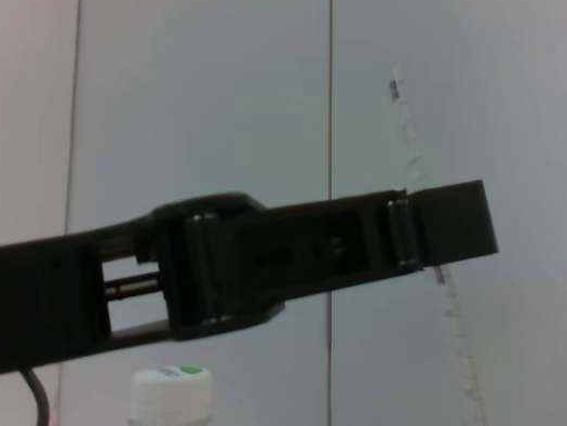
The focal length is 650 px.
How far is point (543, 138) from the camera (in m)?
0.453
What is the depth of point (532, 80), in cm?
46.2
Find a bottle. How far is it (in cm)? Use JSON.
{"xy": [170, 396], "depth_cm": 25.4}
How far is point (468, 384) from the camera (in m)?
0.467
